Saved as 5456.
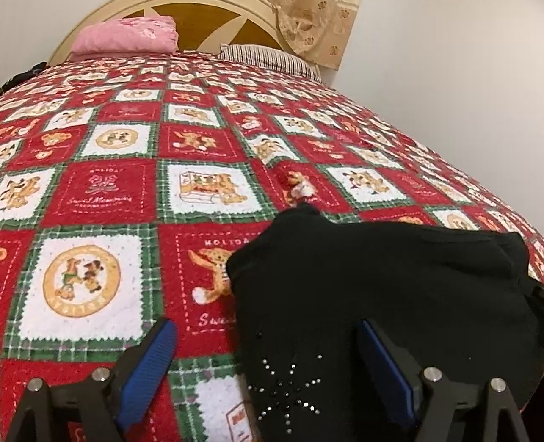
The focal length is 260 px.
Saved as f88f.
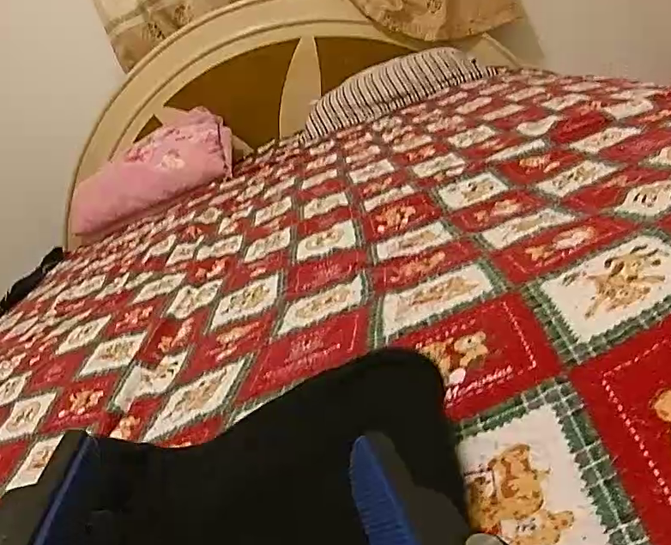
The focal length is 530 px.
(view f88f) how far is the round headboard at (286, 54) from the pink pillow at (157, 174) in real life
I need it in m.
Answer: 0.664 m
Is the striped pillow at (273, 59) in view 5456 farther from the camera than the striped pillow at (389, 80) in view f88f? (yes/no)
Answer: no
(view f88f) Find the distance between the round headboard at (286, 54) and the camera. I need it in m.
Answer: 1.798 m
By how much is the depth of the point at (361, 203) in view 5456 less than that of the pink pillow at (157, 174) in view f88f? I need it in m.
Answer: 1.327 m
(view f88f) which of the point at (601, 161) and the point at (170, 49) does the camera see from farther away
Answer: the point at (170, 49)
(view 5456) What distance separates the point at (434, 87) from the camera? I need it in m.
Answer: 1.449 m
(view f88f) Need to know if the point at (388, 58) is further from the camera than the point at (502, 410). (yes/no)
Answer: yes
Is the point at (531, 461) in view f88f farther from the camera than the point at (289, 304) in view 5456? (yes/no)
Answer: yes
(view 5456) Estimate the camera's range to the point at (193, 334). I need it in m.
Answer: 0.113 m
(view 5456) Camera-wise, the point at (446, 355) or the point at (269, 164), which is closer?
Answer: the point at (446, 355)
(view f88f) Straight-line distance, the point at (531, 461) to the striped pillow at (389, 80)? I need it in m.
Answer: 1.520 m
